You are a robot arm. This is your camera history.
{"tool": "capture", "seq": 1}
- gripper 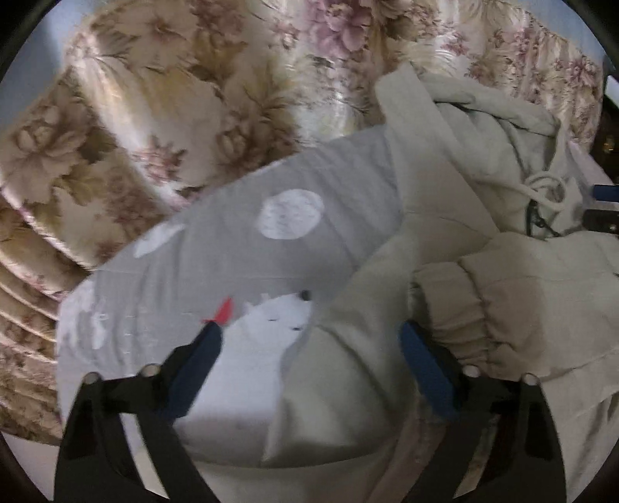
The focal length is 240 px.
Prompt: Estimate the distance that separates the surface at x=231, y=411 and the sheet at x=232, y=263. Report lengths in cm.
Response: 11.9 centimeters

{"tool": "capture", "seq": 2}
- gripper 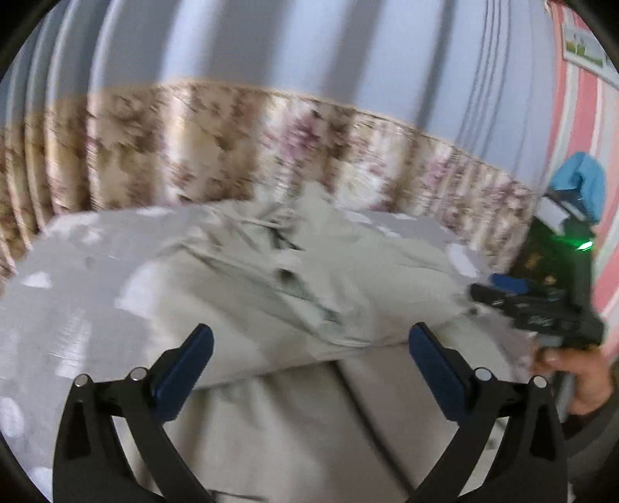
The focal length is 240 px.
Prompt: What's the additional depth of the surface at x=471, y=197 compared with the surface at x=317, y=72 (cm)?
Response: 38.6 centimeters

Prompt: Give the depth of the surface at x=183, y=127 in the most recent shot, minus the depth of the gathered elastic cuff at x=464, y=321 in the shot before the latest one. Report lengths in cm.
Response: 26.0 centimeters

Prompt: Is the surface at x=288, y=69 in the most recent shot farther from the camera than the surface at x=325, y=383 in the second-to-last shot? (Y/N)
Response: Y

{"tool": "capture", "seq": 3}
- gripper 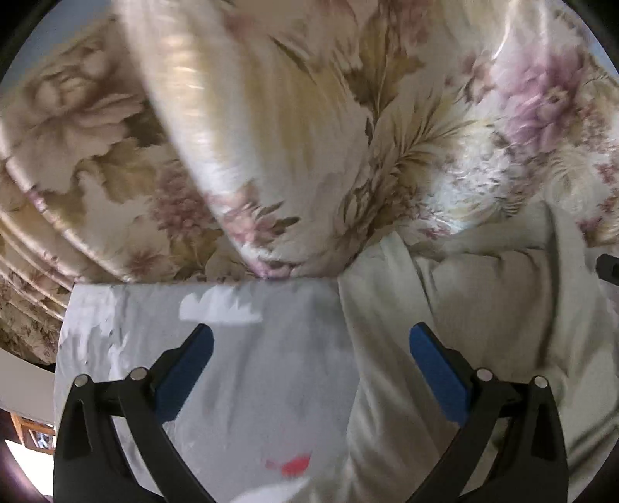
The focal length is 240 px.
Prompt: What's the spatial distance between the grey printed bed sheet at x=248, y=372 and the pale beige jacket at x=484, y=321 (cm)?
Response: 18.4 centimeters

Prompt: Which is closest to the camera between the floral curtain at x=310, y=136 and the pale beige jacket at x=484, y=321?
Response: The floral curtain

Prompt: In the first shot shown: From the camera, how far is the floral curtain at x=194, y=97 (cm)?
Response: 18.7 centimeters

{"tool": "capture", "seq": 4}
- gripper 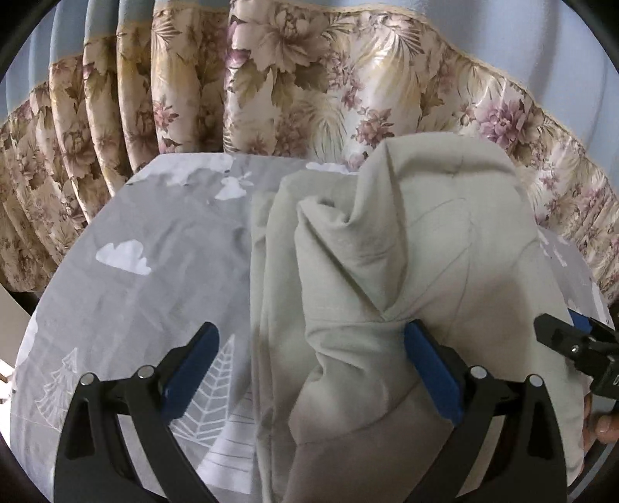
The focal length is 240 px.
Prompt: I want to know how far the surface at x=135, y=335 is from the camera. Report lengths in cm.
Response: 12.8 centimeters

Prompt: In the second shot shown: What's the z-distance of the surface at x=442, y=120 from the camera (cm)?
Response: 55.4 centimeters

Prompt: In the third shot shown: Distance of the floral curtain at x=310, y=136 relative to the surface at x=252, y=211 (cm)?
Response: 5.4 centimeters

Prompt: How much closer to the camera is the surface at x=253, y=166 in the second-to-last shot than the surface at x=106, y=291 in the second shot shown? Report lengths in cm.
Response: 11.0 centimeters

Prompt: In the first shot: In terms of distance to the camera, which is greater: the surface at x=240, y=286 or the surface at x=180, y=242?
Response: The surface at x=180, y=242

